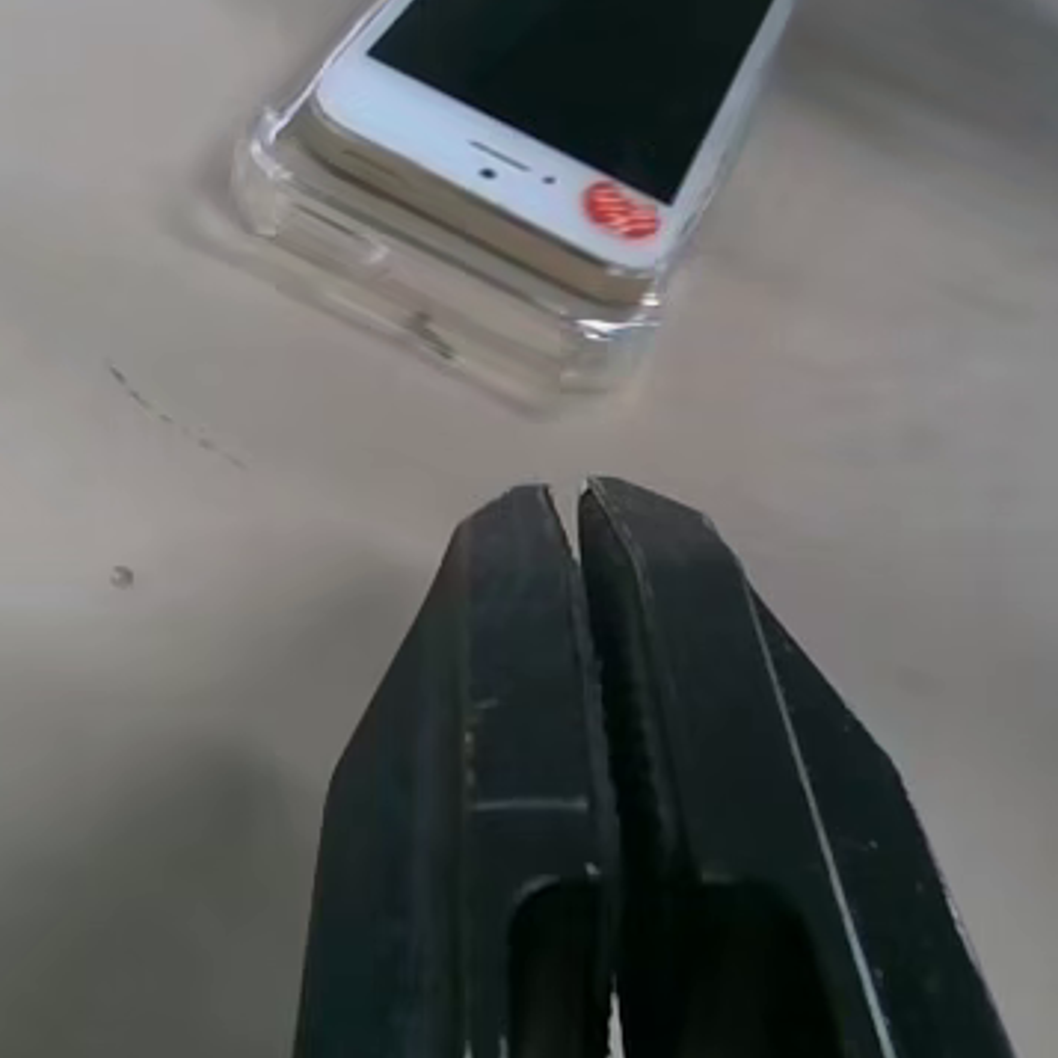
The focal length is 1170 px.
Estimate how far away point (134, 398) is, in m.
0.128
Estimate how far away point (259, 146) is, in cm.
15.3
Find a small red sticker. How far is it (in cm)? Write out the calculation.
Position in the image: (620, 211)
Edges: (584, 193), (655, 229)
Apparent size = √((655 - 584)² + (229 - 193)²) = 80 px
True size ≈ 1.1 cm
Distance from the camera = focal length · true size / apparent size = 1170 · 1.1 / 80 = 16.1 cm
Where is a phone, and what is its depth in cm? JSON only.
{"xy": [546, 87], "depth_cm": 16.6}
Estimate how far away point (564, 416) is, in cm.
14.8
